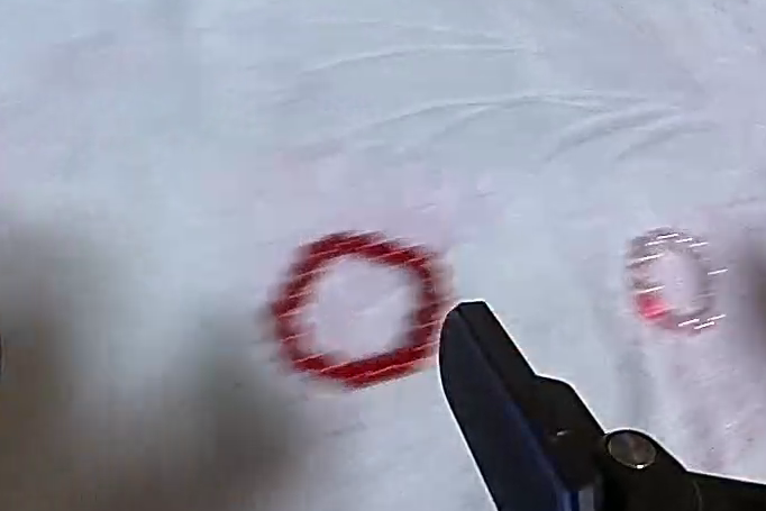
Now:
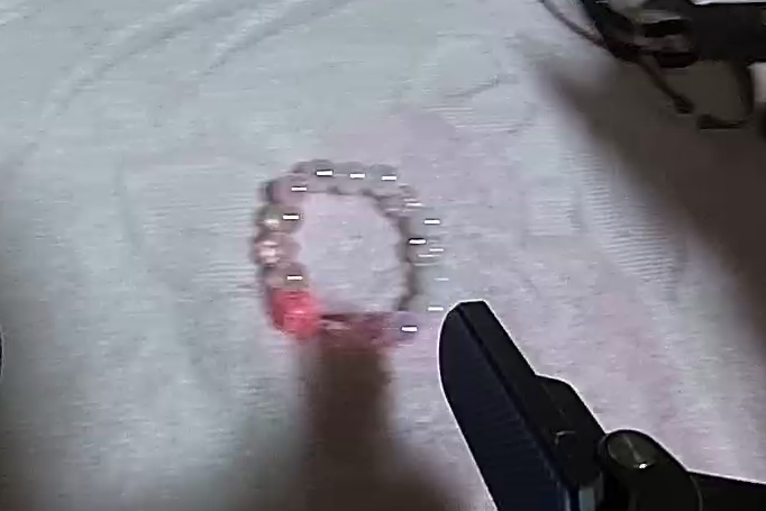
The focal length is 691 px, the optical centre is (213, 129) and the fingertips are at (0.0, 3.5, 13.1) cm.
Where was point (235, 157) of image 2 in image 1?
[623, 219]
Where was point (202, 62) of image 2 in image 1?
[600, 162]
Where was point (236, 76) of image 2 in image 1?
[618, 173]
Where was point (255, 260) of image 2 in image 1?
[636, 278]
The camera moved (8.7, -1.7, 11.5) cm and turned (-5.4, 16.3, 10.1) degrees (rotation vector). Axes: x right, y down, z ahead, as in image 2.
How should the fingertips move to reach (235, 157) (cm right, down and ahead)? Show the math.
Same point in image 1: (623, 219)
Lens distortion: too large to triangulate
Depth ≈ 16.8 cm
Right of the camera = (x - centre x) × depth / focal length = (235 - 213) × 16.8 / 691 = 0.5 cm
Down from the camera = (y - centre y) × depth / focal length = (157 - 129) × 16.8 / 691 = 0.7 cm
From the fingertips = (right, down, depth) - fingertips = (0.5, 0.7, 16.8) - (0.0, 3.5, 13.1) = (0.5, -2.8, 3.7) cm
Would the fingertips close on that exact spot? no
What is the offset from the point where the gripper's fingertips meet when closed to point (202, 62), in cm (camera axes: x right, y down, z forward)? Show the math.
Same point in image 1: (600, 162)
Lens distortion: too large to triangulate
Depth ≈ 18.8 cm
Right of the camera = (x - centre x) × depth / focal length = (202 - 213) × 18.8 / 691 = -0.3 cm
Down from the camera = (y - centre y) × depth / focal length = (62 - 129) × 18.8 / 691 = -1.8 cm
From the fingertips = (right, down, depth) - fingertips = (-0.3, -1.8, 18.8) - (0.0, 3.5, 13.1) = (-0.3, -5.3, 5.7) cm
Would the fingertips close on that exact spot? no
